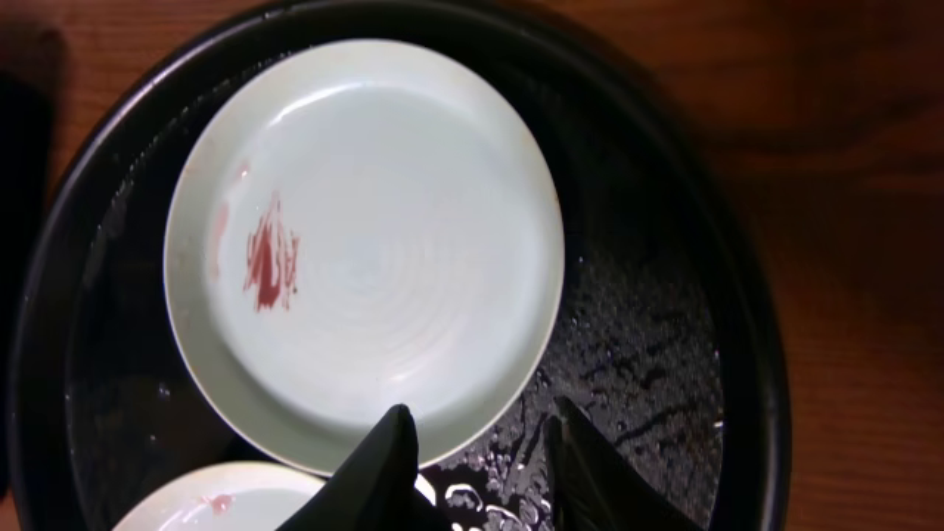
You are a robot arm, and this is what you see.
- need to line the fingers up with the plate at (365, 241), which way, left or right?
= left
- gripper has to go right for the black tray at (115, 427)?
= No
- Tell me the distance between the camera and the black tray. Report lengths in centimetres.
= 24.7
- How far in the gripper's pointing direction does the plate at (365, 241) lie beyond the fingertips? Report lengths in centimetres.
= 13.1
